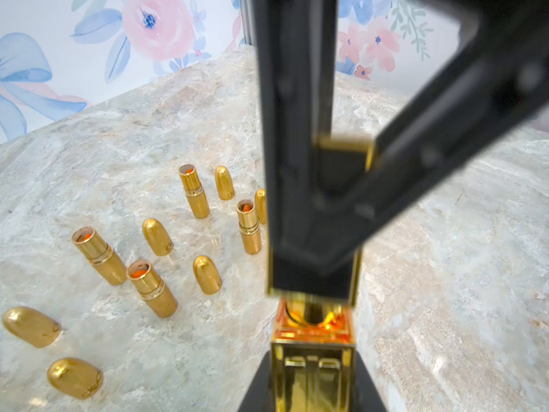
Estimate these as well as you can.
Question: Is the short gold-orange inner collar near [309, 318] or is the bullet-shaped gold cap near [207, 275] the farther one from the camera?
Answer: The bullet-shaped gold cap, by depth.

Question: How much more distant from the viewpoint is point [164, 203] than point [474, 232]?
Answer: I'd say 0.07m.

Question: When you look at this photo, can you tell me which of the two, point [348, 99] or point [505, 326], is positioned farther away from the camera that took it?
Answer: Point [348, 99], it's more distant.

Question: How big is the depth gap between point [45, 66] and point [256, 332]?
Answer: It's 0.23m deeper.

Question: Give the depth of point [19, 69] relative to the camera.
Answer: It's roughly 0.44m from the lens.

